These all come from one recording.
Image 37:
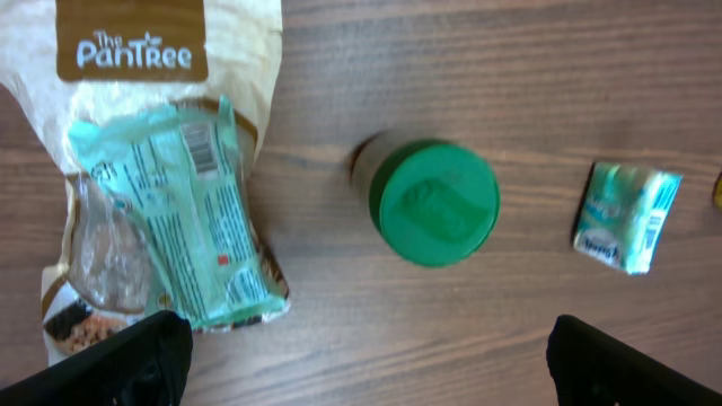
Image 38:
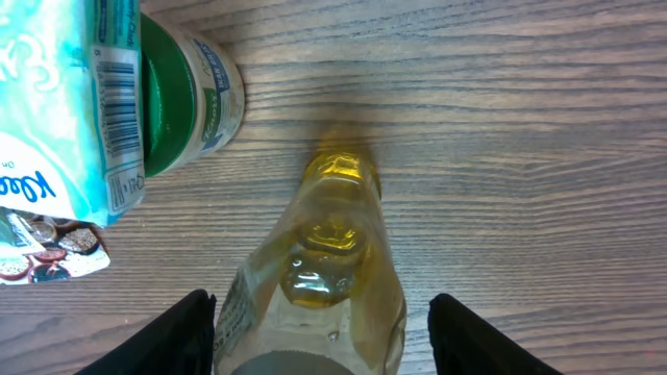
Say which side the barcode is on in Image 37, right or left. left
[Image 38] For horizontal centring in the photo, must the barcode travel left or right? right
